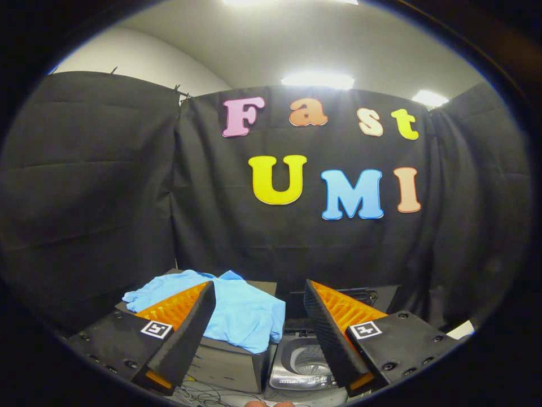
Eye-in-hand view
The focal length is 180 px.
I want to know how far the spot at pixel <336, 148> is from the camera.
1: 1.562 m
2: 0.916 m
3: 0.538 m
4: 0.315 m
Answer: 2
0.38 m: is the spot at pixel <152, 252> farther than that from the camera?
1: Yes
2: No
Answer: 1
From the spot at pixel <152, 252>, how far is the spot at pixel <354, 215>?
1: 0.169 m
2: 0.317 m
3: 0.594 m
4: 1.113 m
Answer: 4
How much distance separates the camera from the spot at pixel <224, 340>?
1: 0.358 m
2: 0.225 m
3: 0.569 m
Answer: 2
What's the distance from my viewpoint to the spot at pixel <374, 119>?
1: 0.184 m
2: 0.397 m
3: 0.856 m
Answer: 3
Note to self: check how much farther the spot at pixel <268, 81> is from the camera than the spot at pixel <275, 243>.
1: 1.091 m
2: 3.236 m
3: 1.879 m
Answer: 1
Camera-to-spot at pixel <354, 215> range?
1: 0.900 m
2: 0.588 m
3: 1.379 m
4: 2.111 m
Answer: 1
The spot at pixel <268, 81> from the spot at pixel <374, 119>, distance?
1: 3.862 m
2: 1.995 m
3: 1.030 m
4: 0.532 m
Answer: 2
